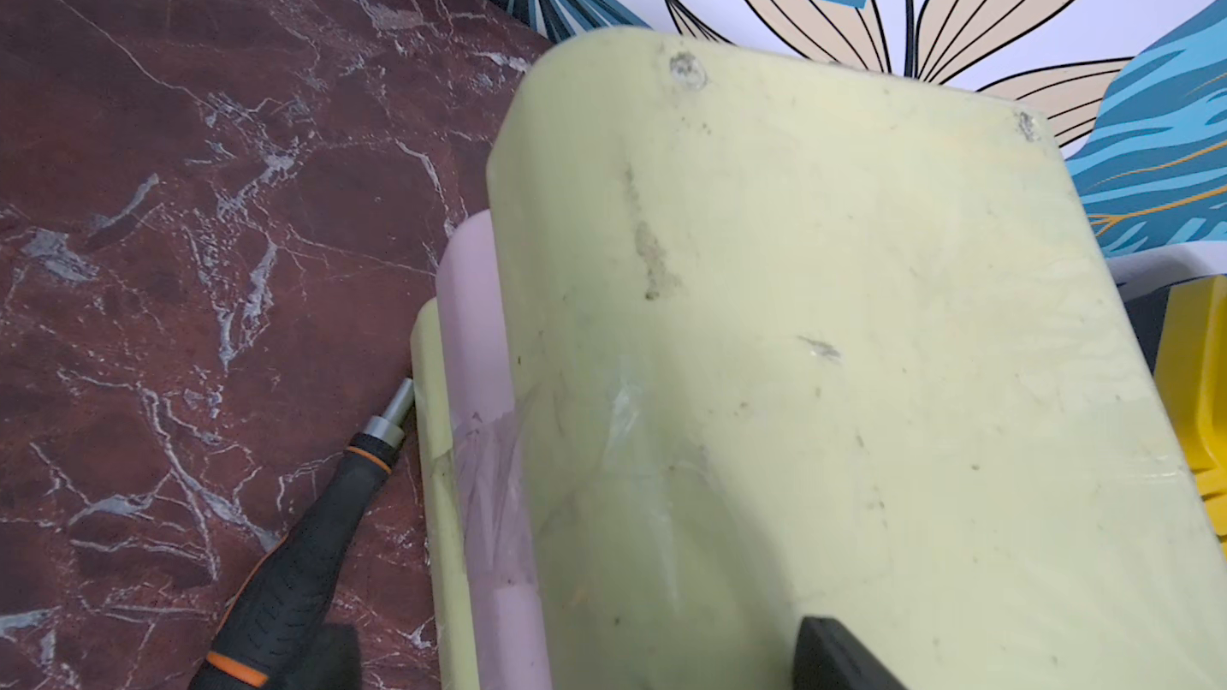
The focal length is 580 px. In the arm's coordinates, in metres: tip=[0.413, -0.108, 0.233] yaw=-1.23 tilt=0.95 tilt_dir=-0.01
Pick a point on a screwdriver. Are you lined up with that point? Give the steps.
Screwdriver: pixel (276, 615)
Spot straight below the gripper: (566, 643)
Error right in the image ≈ -0.044 m
Error up in the image ≈ -0.004 m
Image right, in the arm's axes = (cos(yaw), sin(yaw)) = (cos(-1.23), sin(-1.23)) = (0.334, -0.942)
Image up, in the arm's axes = (-sin(yaw), cos(yaw)) = (0.942, 0.334)
Move = error right * image right + error up * image up = -0.044 * (0.334, -0.942) + (-0.004) * (0.942, 0.334) = (-0.018, 0.040) m
Goal = tip + move = (0.413, -0.108) + (-0.018, 0.040) = (0.395, -0.068) m
Distance to move = sqrt((-0.018)^2 + 0.040^2) = 0.044 m
Lined up (within 0.02 m)? 0.044 >= 0.02, so no
